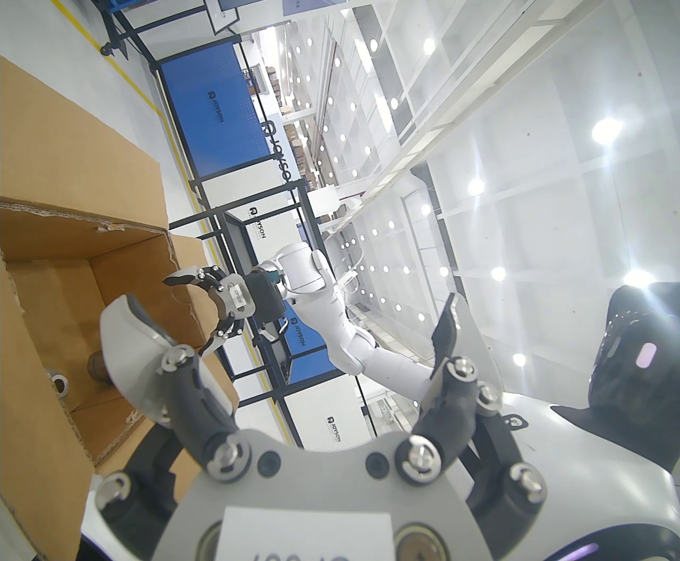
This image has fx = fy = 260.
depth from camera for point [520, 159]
Approximately 3.36 meters
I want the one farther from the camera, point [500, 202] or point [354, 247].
Point [354, 247]
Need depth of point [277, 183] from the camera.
Approximately 3.19 meters
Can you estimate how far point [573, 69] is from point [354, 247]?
Approximately 4.76 meters
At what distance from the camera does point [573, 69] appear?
Approximately 2.39 meters
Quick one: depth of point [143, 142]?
Approximately 2.18 meters
